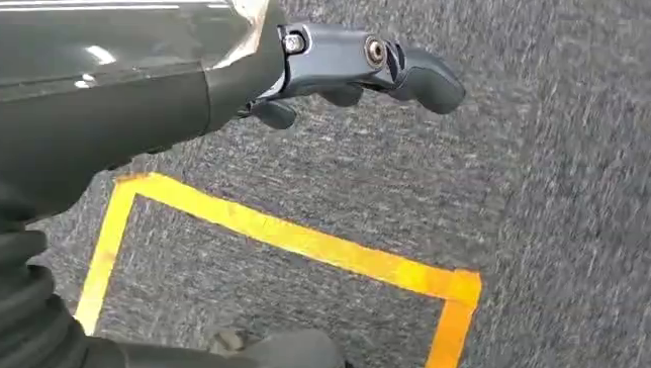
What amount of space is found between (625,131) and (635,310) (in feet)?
0.658

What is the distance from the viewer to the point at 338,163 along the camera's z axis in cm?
53.2

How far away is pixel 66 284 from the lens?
1.867 ft

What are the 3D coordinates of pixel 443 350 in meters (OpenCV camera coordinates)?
(0.134, 0.189, 0.484)

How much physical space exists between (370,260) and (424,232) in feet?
0.232

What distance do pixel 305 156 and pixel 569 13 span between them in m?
0.355

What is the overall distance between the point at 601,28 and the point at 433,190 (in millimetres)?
273

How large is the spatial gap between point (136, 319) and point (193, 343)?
0.079m

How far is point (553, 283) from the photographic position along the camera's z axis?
0.473 metres

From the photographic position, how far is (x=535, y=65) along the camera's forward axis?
19.99 inches

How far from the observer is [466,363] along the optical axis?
1.568 feet

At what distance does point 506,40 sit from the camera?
517mm

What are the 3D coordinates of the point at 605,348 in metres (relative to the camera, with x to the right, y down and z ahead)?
(0.308, 0.181, 0.455)

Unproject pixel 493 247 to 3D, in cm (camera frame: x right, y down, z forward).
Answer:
(19.3, 7.2, 48.9)

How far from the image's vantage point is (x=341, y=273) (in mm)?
514

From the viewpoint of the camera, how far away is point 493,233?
1.612ft

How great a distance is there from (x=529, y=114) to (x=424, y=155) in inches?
5.12

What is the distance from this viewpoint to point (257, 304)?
526 millimetres
